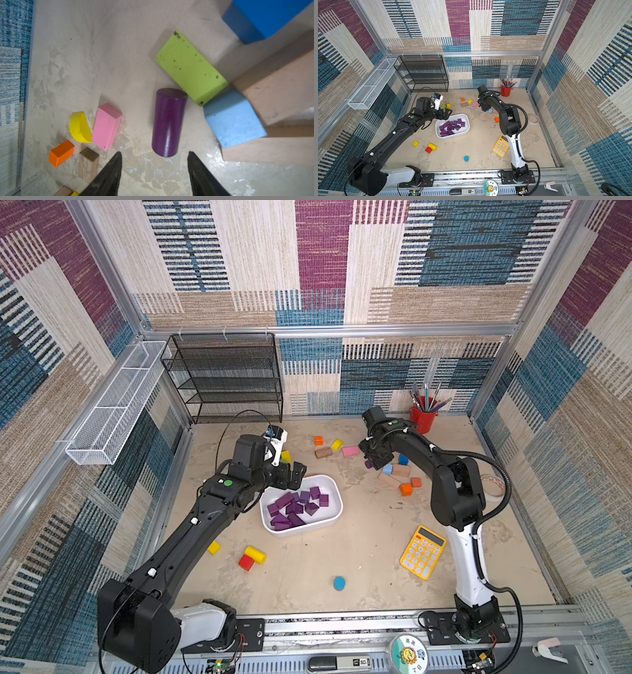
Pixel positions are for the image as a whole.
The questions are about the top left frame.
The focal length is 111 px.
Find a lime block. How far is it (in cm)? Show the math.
Pixel: (190, 67)
Opposite edges: (165, 43), (215, 95)
Apparent size = sqrt((215 - 165)^2 + (95 - 43)^2) = 72 px
True size: about 6.0 cm
Depth = focal length * true size / apparent size = 111 * 6.0 / 72 = 9.2 cm
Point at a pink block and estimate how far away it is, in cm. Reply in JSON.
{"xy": [106, 126], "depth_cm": 14.8}
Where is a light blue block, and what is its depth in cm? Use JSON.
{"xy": [232, 119], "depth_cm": 8.0}
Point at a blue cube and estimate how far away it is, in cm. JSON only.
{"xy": [265, 18], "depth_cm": 6.2}
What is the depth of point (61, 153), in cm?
19.3
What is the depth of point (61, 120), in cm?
20.5
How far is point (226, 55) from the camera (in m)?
0.096
